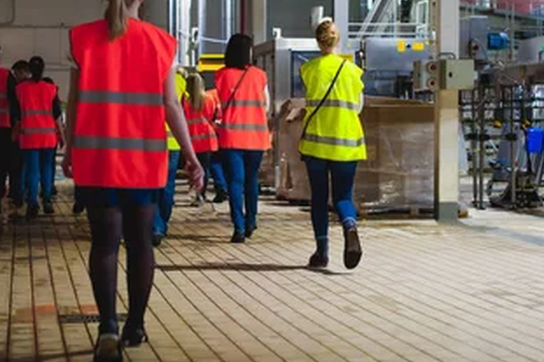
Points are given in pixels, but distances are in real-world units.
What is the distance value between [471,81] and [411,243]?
2.53m

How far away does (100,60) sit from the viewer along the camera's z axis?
5.22 meters

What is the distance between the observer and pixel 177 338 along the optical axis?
19.1 ft

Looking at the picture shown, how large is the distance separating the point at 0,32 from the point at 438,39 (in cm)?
2320

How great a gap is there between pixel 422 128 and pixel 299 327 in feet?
23.2

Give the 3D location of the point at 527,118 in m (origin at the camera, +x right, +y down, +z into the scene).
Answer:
(3.43, -0.84, 16.06)

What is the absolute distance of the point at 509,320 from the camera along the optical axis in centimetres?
633

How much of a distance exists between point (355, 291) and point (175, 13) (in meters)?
20.0

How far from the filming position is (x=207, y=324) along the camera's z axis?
624 cm

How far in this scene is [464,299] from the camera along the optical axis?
23.3ft

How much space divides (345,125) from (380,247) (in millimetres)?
1938

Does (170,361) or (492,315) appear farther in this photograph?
(492,315)

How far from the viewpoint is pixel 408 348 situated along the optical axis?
5538mm

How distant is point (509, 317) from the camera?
6.45m

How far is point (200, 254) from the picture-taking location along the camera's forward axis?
9.58 meters

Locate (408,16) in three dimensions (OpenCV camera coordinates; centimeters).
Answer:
(248, -299, 2174)

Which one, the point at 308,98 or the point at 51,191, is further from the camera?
the point at 51,191

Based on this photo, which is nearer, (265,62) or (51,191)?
(51,191)

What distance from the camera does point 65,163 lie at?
649cm

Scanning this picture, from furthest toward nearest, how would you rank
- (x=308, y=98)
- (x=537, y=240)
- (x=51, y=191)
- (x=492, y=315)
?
1. (x=51, y=191)
2. (x=537, y=240)
3. (x=308, y=98)
4. (x=492, y=315)

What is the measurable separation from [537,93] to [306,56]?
5.72 m

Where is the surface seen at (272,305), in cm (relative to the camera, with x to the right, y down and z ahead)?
(0, 71, 689)

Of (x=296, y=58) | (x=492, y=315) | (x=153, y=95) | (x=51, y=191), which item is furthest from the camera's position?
(x=296, y=58)
